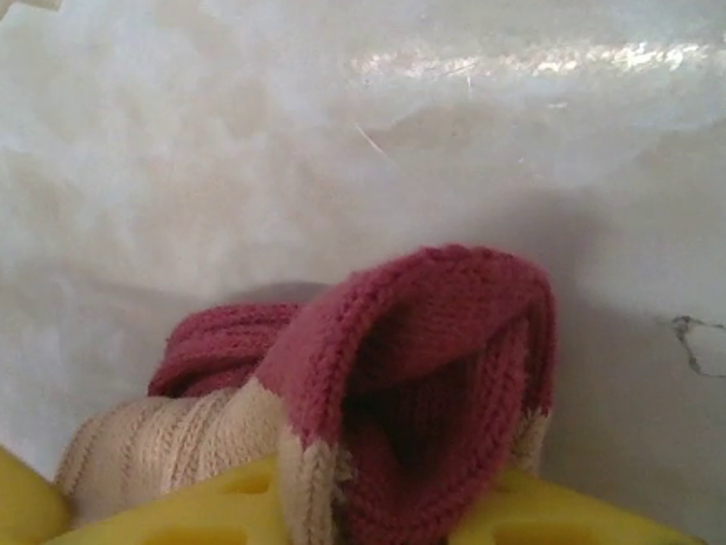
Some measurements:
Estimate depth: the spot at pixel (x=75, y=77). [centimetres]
Approx. 13.6 centimetres.
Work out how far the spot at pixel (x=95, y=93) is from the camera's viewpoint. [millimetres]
Approx. 134 millimetres.
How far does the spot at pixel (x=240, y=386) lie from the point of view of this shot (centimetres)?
Approx. 11.0 centimetres.
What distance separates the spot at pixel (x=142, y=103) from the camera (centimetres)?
Approx. 12.6 centimetres.
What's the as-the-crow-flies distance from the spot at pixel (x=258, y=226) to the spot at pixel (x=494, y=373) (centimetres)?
Approx. 5.7 centimetres.
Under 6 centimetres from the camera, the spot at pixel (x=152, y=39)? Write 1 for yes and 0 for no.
0
